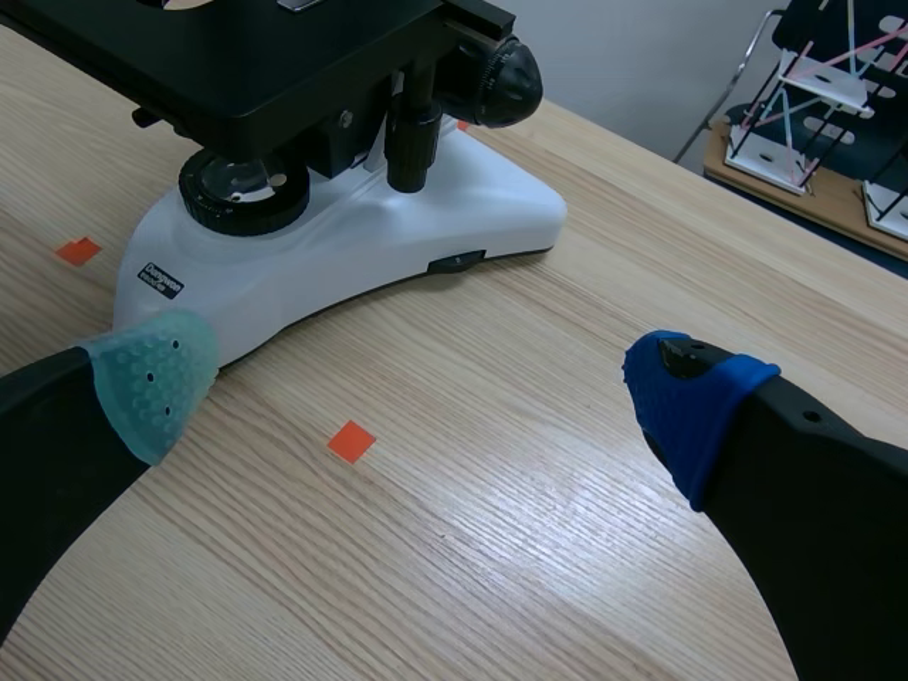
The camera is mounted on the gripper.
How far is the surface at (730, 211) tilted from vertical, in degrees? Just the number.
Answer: 90
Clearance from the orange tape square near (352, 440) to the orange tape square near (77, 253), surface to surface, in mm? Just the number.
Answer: 197
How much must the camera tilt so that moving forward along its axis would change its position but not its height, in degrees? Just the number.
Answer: 55
